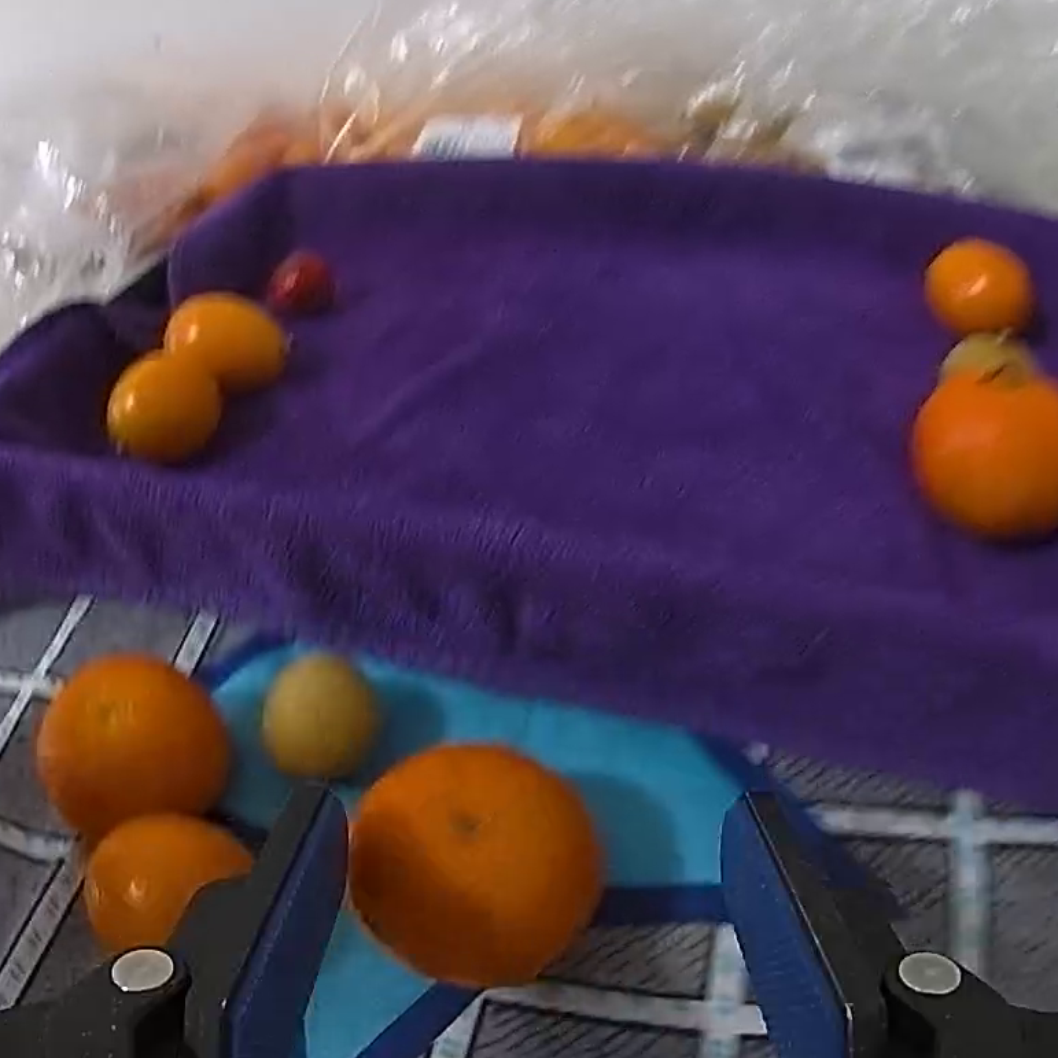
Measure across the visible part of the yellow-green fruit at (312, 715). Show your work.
Actual span ≈ 2.2 cm
Opposite edges: (263, 713), (379, 718)
Apparent span = √((379 - 263)² + (718 - 713)²) = 116 px
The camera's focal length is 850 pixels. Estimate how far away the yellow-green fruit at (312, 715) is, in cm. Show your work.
Distance = focal length · actual span / apparent span = 850 · 2.2 / 116 = 16.1 cm
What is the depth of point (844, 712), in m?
0.142
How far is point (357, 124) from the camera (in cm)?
36.2
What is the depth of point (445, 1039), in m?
0.124
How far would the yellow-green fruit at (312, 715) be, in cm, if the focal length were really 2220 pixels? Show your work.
Distance = focal length · actual span / apparent span = 2220 · 2.2 / 116 = 42.1 cm
